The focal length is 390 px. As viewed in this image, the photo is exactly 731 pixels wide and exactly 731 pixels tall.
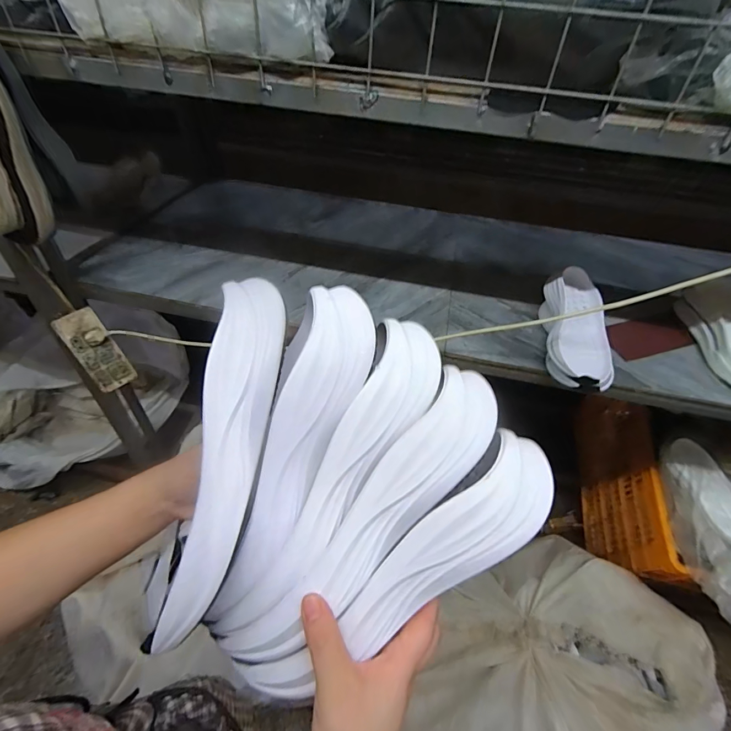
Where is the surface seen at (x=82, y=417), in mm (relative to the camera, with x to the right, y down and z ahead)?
(-1263, 230, 1739)

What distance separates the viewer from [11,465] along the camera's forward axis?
147.5 centimetres

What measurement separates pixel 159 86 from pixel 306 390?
1.717 feet

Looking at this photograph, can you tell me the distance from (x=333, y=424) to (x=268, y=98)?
46.3 cm

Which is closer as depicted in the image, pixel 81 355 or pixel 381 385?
pixel 381 385

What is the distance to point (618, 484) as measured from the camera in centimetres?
120.4

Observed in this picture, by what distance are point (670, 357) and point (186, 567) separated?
2.877 feet

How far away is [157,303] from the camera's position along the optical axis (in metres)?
0.807

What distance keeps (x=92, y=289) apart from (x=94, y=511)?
25.18 inches

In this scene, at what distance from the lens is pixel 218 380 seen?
289 mm

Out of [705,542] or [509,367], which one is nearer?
[509,367]

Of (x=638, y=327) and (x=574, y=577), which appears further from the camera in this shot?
(x=574, y=577)

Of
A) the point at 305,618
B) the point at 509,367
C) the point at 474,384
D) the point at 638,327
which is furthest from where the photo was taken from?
the point at 638,327

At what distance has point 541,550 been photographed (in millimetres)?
1085

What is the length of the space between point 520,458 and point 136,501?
335mm

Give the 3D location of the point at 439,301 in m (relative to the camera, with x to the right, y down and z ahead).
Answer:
(0.160, -0.138, 0.840)

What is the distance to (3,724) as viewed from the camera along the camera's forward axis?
195mm

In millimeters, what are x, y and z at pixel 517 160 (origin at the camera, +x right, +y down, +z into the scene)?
(731, -985, 1866)

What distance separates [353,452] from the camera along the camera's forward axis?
10.99 inches

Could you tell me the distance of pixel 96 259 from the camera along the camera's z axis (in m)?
0.886

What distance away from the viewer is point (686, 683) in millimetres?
827

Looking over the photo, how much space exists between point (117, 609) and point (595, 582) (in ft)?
3.784

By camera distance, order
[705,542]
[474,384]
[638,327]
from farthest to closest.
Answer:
[705,542]
[638,327]
[474,384]
